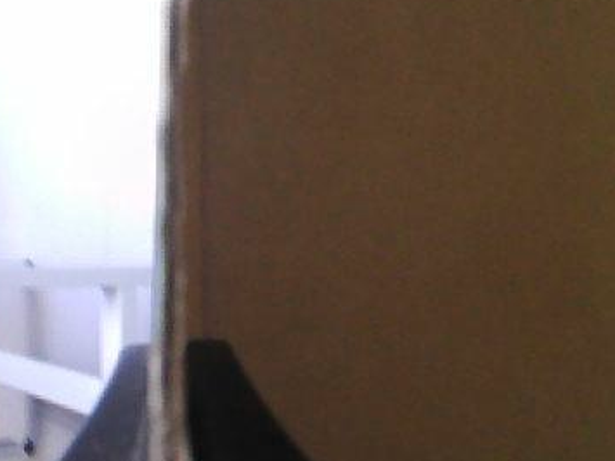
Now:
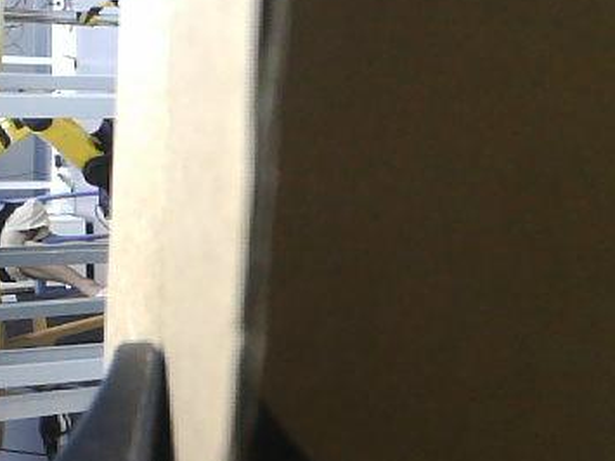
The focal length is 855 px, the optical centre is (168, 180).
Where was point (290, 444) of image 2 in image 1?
on the gripper
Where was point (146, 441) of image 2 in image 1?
on the gripper
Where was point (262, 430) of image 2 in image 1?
on the gripper
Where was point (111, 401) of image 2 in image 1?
on the gripper
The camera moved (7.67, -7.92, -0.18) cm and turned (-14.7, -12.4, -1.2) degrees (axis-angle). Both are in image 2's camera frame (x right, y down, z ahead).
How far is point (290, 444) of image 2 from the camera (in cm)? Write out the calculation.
Match in image 1: it moves with the camera, so can't triangulate
Estimated depth ~ 8.8 cm
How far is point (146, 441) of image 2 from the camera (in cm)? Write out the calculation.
Match in image 1: it moves with the camera, so can't triangulate
Estimated depth ~ 8.9 cm
